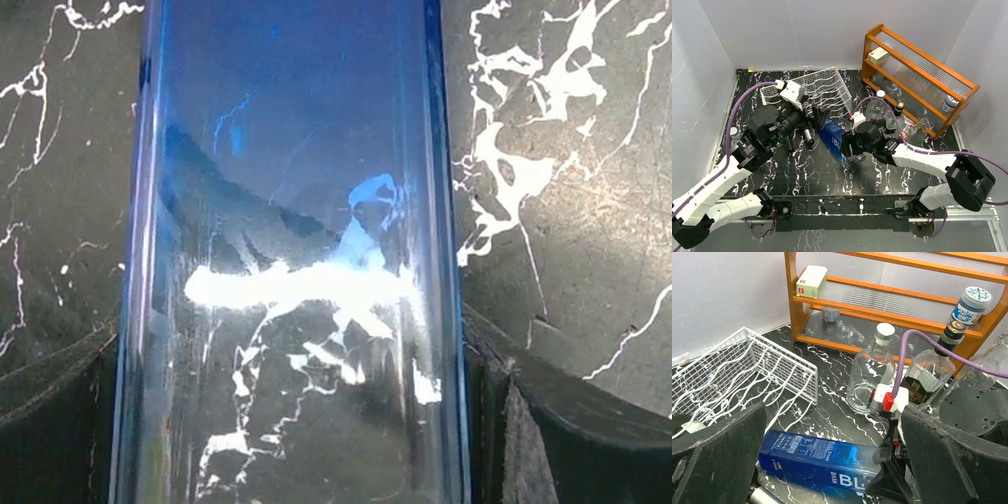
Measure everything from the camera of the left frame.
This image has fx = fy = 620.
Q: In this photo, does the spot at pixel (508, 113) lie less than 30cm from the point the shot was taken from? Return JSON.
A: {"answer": true}
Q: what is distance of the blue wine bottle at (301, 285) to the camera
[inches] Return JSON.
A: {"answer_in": 4.3}
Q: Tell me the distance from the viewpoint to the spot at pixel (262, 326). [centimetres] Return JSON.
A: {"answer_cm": 10.7}
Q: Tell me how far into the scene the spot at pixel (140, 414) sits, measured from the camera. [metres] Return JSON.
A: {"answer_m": 0.104}
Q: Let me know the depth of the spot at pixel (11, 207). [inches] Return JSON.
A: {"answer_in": 10.3}
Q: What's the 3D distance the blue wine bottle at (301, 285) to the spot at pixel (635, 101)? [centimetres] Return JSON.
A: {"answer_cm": 14.6}
